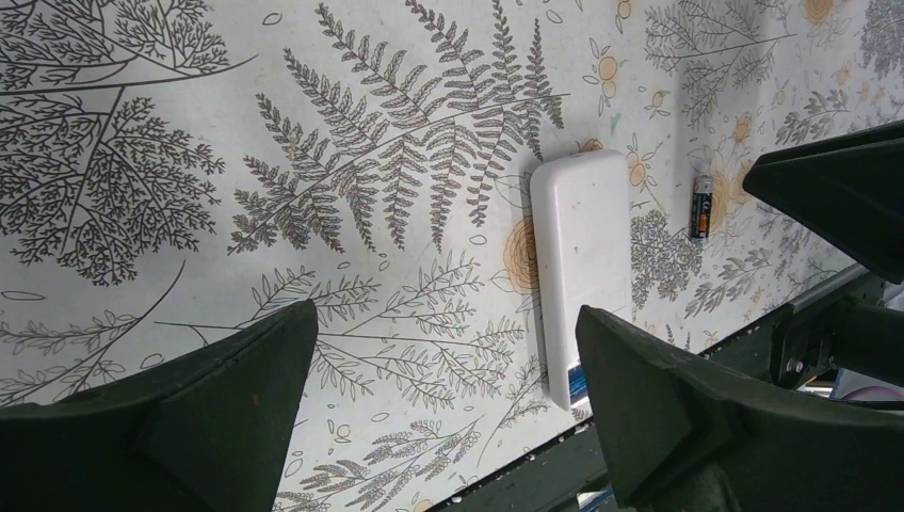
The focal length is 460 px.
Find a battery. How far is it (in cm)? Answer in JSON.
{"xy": [701, 203], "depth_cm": 28.6}
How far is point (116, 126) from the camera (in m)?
0.134
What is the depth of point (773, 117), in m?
0.315
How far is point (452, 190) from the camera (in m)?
0.197
